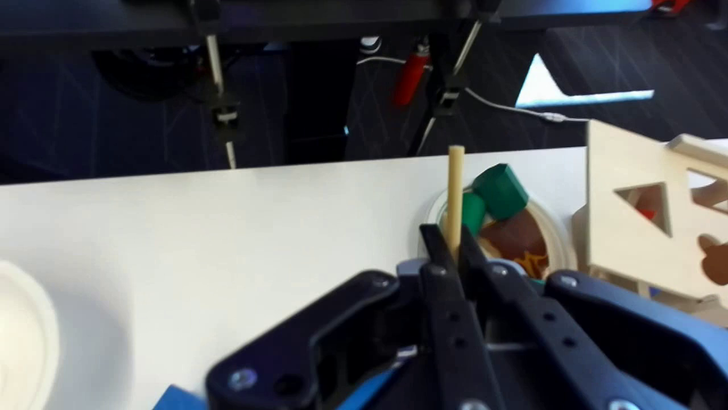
Question: From this vantage point, how far off is point (631, 29)? Round it.
Answer: 81 inches.

Question: Along the viewing direction, how far away is point (445, 86)? Round it.
Answer: 14 inches.

Question: what depth is point (542, 187) at
Round it.
Answer: 18 inches.

Question: What's the distance from my viewpoint to point (658, 188)? Round it.
Answer: 12 inches.

Question: Which one is less deep in the scene, point (216, 281) or point (487, 98)?
Answer: Point (216, 281).

Question: Guess how far point (285, 27) is from the lens. Round it.
Answer: 12 inches.

